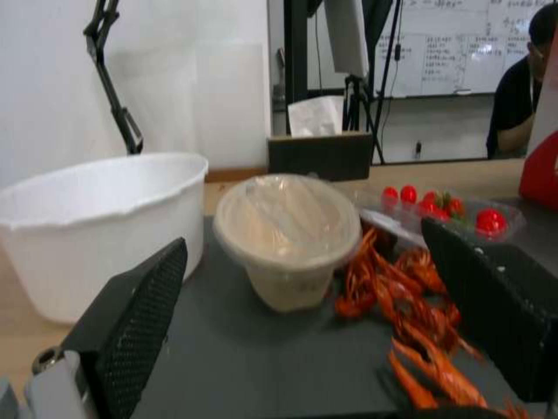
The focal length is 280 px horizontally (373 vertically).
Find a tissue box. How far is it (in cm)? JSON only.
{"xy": [336, 157], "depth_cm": 62.7}
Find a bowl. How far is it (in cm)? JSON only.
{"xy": [301, 226], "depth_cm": 33.1}
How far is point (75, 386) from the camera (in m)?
0.06
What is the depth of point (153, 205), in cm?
26.0
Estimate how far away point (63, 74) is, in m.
0.67
